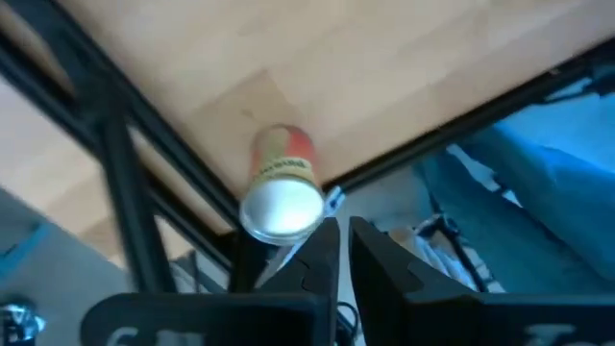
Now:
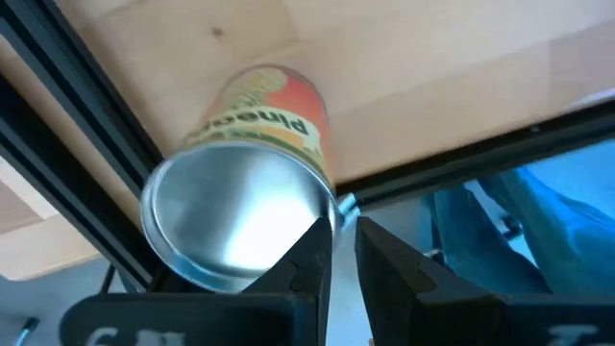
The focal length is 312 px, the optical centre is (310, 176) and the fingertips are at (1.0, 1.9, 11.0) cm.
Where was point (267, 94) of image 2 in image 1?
[282, 149]
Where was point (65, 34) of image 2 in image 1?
[168, 128]
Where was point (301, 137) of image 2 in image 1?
[303, 170]
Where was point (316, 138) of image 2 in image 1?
[310, 168]
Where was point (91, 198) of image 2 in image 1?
[190, 217]
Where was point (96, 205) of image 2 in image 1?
[193, 220]
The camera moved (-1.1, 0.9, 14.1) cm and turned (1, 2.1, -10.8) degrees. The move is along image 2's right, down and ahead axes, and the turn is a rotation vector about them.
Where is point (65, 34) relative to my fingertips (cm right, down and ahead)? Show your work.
In image 1: (168, 128)
Lens distortion: small
Corrected for the turn = (168, 128) rotated by (-1, -2.1, 10.8) degrees = (166, 106)
Parallax in x = 166 − 65 = 101 px
Pixels from centre = 166 − 310 = -144 px
Depth = (focal length × move right − pixels from centre × move ahead) / parallax = (312 × (-1.1) − (-144) × 14.1) / 101 = (-343.2 − (-2030.4)) / 101 = 1687.2 / 101 = 16.7 cm
Right of the camera ≈ -13.3 cm
Down from the camera ≈ -7.7 cm
Offset = (right, down, depth) − fingertips = (-13.3, -7.7, 16.7) − (1.0, 1.9, 11.0) = (-14.3, -9.6, 5.7) cm
Would closing now pinch that exact spot? no
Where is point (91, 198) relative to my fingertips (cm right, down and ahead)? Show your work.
In image 1: (190, 217)
Lens distortion: small
Corrected for the turn = (190, 217) rotated by (-1, -2.1, 10.8) degrees = (170, 198)
Parallax in x = 170 − 91 = 79 px
Pixels from centre = 170 − 310 = -140 px
Depth = (focal length × move right − pixels from centre × move ahead) / parallax = (312 × (-1.1) − (-140) × 14.1) / 79 = (-343.2 − (-1974)) / 79 = 1630.8 / 79 = 20.6 cm
Right of the camera = (x − centre x) × depth / focal length = (91 − 310) × 20.6 / 312 = -14.5 cm
Down from the camera = (y − centre y) × depth / focal length = (198 − 176) × 20.6 / 312 = 1.5 cm
Offset = (right, down, depth) − fingertips = (-14.5, 1.5, 20.6) − (1.0, 1.9, 11.0) = (-15.5, -0.4, 9.6) cm
Would closing now pinch that exact spot? no
